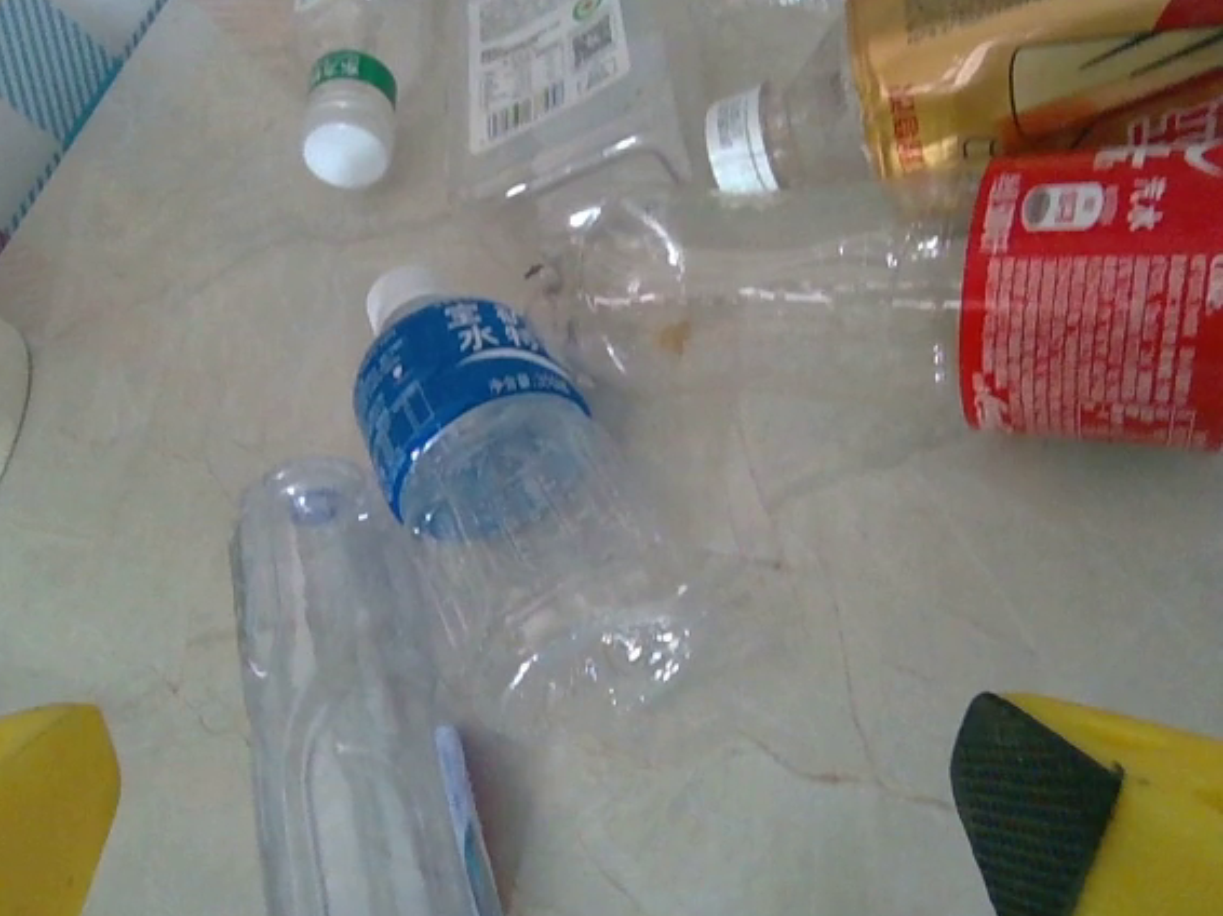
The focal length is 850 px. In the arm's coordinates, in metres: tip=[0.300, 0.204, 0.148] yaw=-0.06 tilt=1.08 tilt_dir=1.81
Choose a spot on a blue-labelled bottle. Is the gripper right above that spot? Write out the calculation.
Blue-labelled bottle: at (491, 489)
Where the gripper would land: (819, 839)
Error right in the picture ~ -0.067 m
Error up in the picture ~ 0.090 m
Picture right, in the arm's axes = (cos(yaw), sin(yaw)) = (cos(-0.06), sin(-0.06)) = (0.998, -0.060)
Picture up, in the arm's axes = (-sin(yaw), cos(yaw)) = (0.060, 0.998)
Move = error right * picture right + error up * picture up = -0.067 * (0.998, -0.060) + 0.090 * (0.060, 0.998) = (-0.061, 0.094) m
Target = tip + move = (0.300, 0.204) + (-0.061, 0.094) = (0.239, 0.298) m
Length of the move = sqrt((-0.061)**2 + 0.094**2) = 0.112 m
Lined up (within 0.02 m)? 0.112 >= 0.02, so no
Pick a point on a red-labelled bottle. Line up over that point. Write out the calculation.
Red-labelled bottle: at (1094, 301)
Where the gripper would land: (819, 839)
Error right in the picture ~ 0.080 m
Error up in the picture ~ 0.083 m
Picture right, in the arm's axes = (cos(yaw), sin(yaw)) = (cos(-0.06), sin(-0.06)) = (0.998, -0.060)
Picture up, in the arm's axes = (-sin(yaw), cos(yaw)) = (0.060, 0.998)
Move = error right * picture right + error up * picture up = 0.080 * (0.998, -0.060) + 0.083 * (0.060, 0.998) = (0.085, 0.078) m
Target = tip + move = (0.300, 0.204) + (0.085, 0.078) = (0.385, 0.282) m
Length of the move = sqrt(0.085**2 + 0.078**2) = 0.115 m
Lined up before the move (within 0.02 m)? 0.115 >= 0.02, so no
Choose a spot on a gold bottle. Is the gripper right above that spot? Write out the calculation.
Gold bottle: at (1051, 33)
Where the gripper would land: (819, 839)
Error right in the picture ~ 0.092 m
Error up in the picture ~ 0.150 m
Picture right, in the arm's axes = (cos(yaw), sin(yaw)) = (cos(-0.06), sin(-0.06)) = (0.998, -0.060)
Picture up, in the arm's axes = (-sin(yaw), cos(yaw)) = (0.060, 0.998)
Move = error right * picture right + error up * picture up = 0.092 * (0.998, -0.060) + 0.150 * (0.060, 0.998) = (0.101, 0.144) m
Target = tip + move = (0.300, 0.204) + (0.101, 0.144) = (0.401, 0.348) m
Length of the move = sqrt(0.101**2 + 0.144**2) = 0.176 m
Lined up (within 0.02 m)? 0.176 >= 0.02, so no
